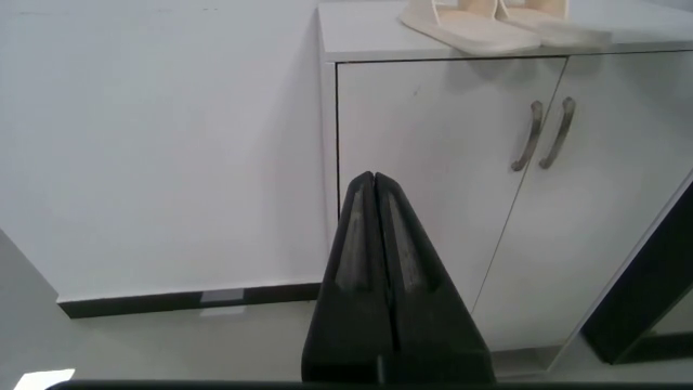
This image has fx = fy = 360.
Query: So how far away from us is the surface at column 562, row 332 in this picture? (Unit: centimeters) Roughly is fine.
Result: 64 cm.
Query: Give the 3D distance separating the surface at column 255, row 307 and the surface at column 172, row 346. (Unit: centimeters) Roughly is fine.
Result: ~17 cm
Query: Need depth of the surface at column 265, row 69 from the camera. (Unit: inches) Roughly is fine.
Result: About 18 in from the camera.
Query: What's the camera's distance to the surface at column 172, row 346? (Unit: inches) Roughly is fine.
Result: It's roughly 28 in from the lens.
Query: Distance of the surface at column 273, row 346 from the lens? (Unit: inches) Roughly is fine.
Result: Roughly 28 in.
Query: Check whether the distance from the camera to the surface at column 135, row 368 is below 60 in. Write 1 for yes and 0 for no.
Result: 1
